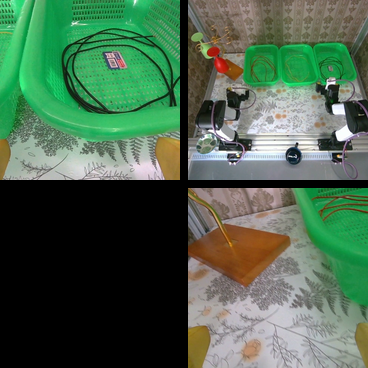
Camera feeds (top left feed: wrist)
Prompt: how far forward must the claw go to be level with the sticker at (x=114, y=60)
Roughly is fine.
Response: 0.20 m

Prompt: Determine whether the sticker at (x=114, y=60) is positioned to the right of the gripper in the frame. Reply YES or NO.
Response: YES

